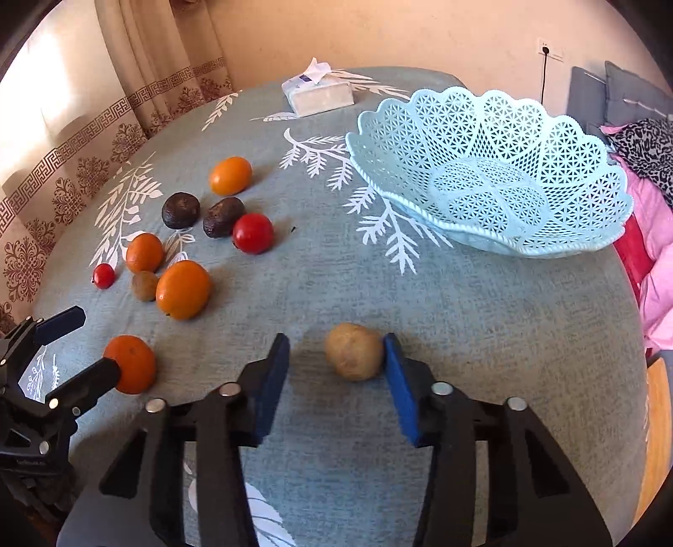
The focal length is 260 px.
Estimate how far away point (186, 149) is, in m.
0.368
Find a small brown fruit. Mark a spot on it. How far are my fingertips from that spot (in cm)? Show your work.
Where the fingertips would meet: pixel (335, 347), depth ≈ 12.9 cm
Small brown fruit: pixel (353, 348), depth ≈ 10.8 cm
Ahead = object depth − fingertip depth = 10.8 − 12.9 = -2.1 cm
Right of the fingertips ≈ 0.8 cm
Down from the fingertips ≈ -0.6 cm
Distance = √(ahead² + right² + down²) = √((-2.1)² + 0.8² + (-0.6)²) = 2.3 cm
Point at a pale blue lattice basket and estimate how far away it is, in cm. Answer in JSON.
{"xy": [505, 177], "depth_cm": 17.3}
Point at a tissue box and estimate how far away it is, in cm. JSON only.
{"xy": [330, 94], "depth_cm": 31.2}
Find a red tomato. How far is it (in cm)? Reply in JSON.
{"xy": [253, 230], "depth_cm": 16.9}
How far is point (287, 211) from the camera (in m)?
0.205
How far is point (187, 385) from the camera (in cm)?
12.6
